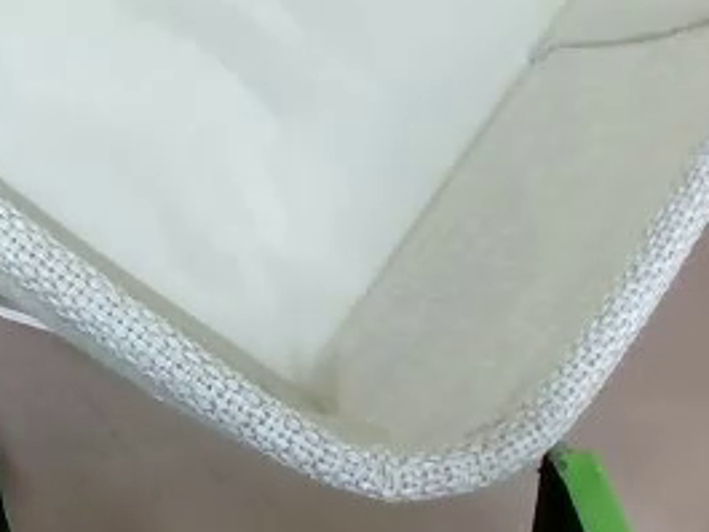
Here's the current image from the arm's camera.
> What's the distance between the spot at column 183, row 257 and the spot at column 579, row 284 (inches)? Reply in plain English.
The real-world distance between the spot at column 183, row 257 and the spot at column 579, row 284 is approximately 5.0 inches.
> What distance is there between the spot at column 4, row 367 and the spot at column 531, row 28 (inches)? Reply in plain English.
Taking depth into account, the spot at column 4, row 367 and the spot at column 531, row 28 are 6.9 inches apart.
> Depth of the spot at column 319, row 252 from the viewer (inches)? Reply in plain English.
The scene depth at the spot at column 319, row 252 is 10.1 inches.
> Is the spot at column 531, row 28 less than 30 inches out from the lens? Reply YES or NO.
YES.
